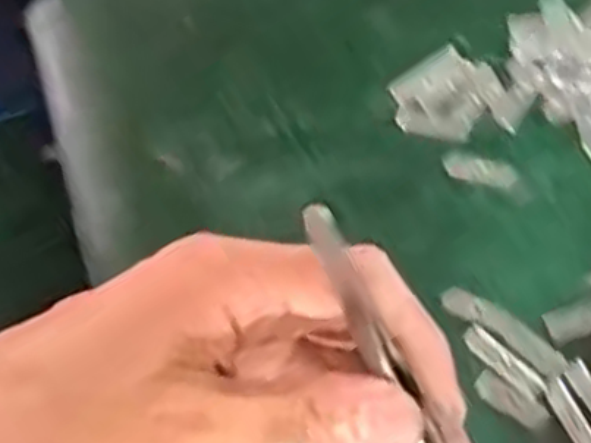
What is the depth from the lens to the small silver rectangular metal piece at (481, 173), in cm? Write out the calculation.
Edges: (442, 160), (519, 181)
Physical size across the view: about 3.0 cm
Apparent size = sqrt((519 - 442)^2 + (181 - 160)^2) = 80 px
Focal length: about 950 px
Depth = focal length * physical size / apparent size = 950 * 3.0 / 80 = 35.6 cm
